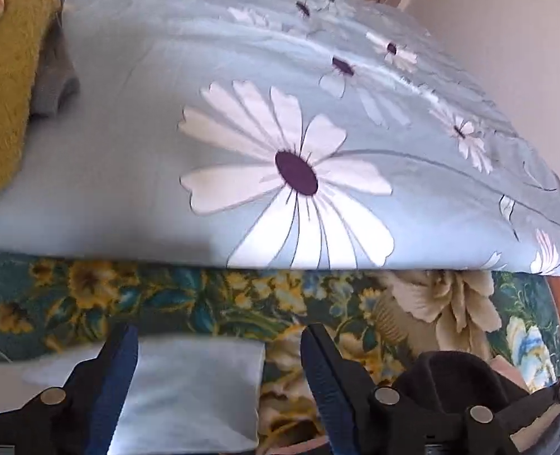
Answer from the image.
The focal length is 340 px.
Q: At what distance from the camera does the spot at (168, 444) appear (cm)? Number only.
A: 17.1
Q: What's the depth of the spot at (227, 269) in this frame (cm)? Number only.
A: 25.5
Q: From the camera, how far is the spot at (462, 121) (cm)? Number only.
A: 46.8
